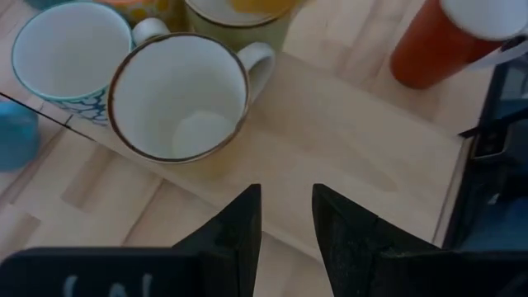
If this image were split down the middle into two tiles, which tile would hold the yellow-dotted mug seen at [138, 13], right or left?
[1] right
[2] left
2
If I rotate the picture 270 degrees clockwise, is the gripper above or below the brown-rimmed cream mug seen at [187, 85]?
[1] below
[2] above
2
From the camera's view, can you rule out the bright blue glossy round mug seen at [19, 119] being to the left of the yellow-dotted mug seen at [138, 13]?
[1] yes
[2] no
2
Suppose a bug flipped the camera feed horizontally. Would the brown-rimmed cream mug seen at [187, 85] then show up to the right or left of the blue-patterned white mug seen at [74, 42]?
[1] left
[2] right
1
